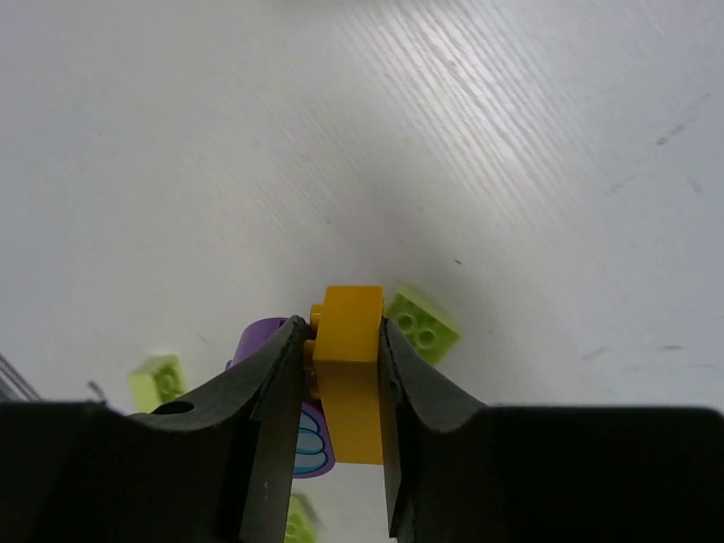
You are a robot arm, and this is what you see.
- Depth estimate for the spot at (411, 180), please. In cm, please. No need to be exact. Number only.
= 27
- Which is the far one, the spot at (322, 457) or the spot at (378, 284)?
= spot at (378, 284)
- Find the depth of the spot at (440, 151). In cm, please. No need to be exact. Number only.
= 26
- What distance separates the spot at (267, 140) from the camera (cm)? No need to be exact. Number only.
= 27
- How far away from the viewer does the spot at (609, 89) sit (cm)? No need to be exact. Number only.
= 24
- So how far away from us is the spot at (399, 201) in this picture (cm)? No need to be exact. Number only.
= 27
